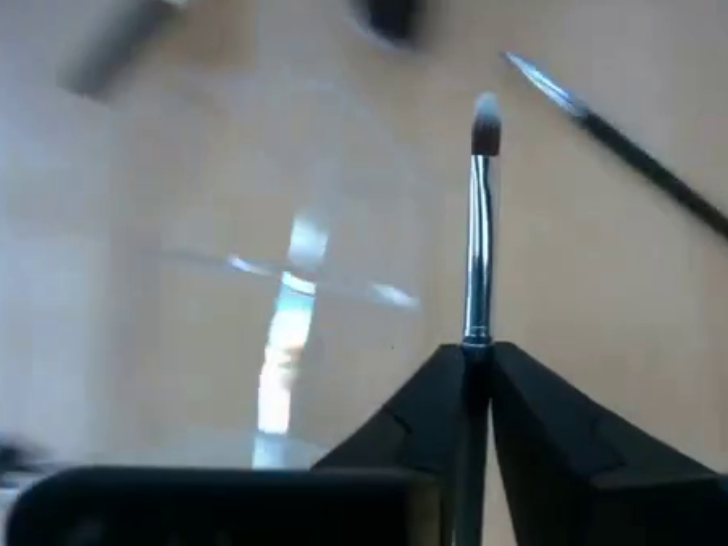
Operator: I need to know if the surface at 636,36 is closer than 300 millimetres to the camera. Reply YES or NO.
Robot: YES
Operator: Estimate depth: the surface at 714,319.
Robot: about 157 millimetres
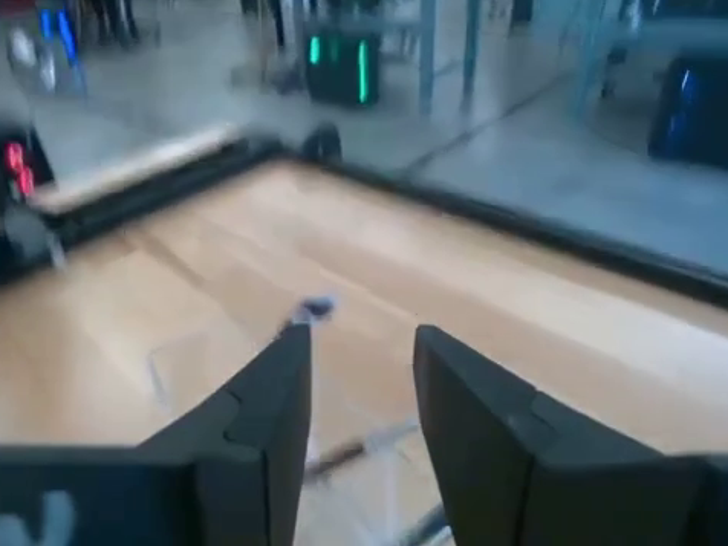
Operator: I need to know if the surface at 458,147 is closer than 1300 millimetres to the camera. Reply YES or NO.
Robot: NO
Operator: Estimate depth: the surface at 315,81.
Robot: about 3703 millimetres
